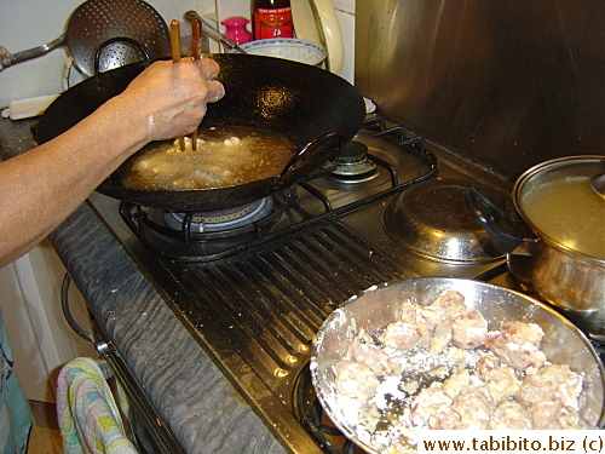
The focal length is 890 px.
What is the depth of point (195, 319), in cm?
96.9
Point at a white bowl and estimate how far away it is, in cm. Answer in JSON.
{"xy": [288, 50], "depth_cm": 138.5}
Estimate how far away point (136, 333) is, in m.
0.97
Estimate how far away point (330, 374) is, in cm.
85.4
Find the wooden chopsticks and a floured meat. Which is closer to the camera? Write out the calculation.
Wooden chopsticks: pixel (194, 56), depth: about 101.9 cm
Floured meat: pixel (552, 386), depth: about 83.3 cm
Comparison: 83.3 < 101.9
Closer: floured meat
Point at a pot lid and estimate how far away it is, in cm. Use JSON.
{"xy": [438, 223], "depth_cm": 106.4}
